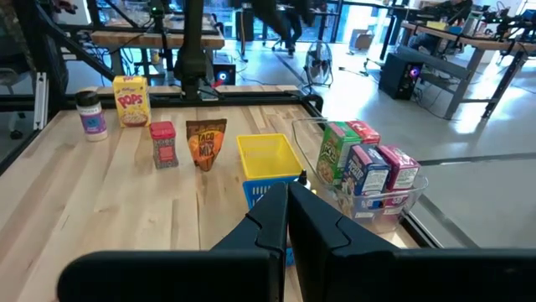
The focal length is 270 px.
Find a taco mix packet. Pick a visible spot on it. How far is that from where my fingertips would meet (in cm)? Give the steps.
Where the fingertips would meet: at (293, 198), depth ≈ 10.9 cm
Taco mix packet: at (205, 131), depth ≈ 54.6 cm
Ahead = object depth - fingertip depth = 54.6 - 10.9 = 43.7 cm
Right of the fingertips ≈ -13.2 cm
Down from the fingertips ≈ -5.8 cm
Straight-line distance = √(ahead² + right² + down²) = √(43.7² + (-13.2)² + (-5.8)²) = 46.0 cm
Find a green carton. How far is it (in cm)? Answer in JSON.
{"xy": [341, 137], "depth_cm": 49.6}
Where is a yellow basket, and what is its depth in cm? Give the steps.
Pixel: (269, 158)
Edge pixels: (241, 158), (294, 153)
Size in pixels = √((294 - 241)² + (158 - 153)²) = 53 px
Physical size ≈ 12.2 cm
Distance = focal length × physical size / size in pixels = 270 × 12.2 / 53 = 62.2 cm
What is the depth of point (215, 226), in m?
0.462
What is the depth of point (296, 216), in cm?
8.8
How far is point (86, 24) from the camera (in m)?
1.593
